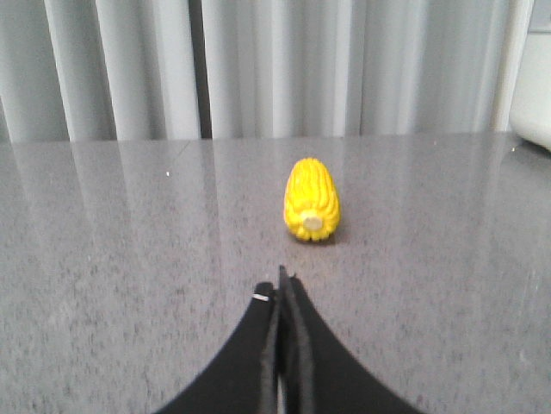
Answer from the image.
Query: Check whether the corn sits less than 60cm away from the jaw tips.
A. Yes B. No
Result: A. Yes
